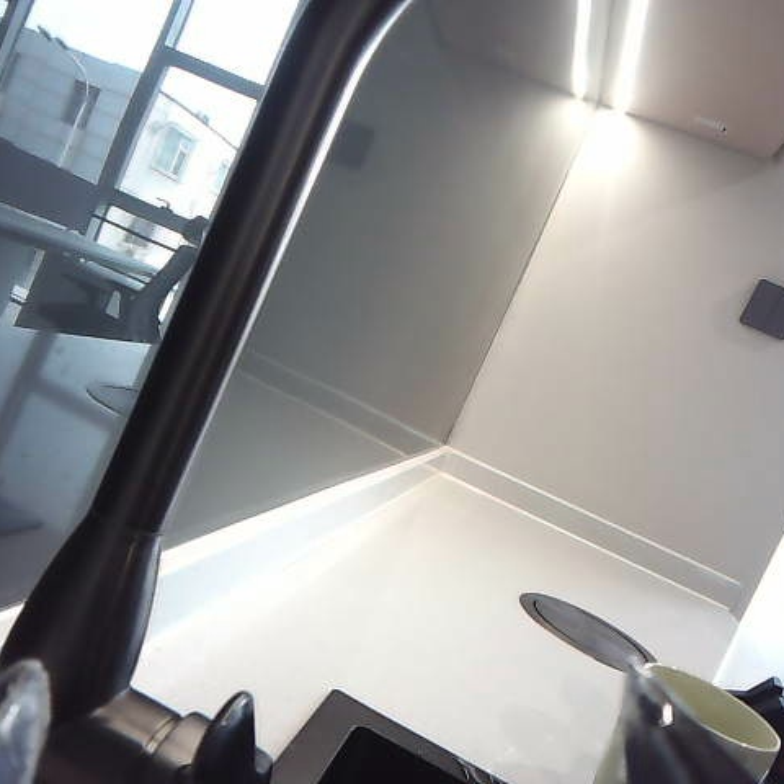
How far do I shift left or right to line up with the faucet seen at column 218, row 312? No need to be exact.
Left 5 centimetres.
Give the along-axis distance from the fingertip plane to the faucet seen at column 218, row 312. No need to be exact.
14 centimetres.
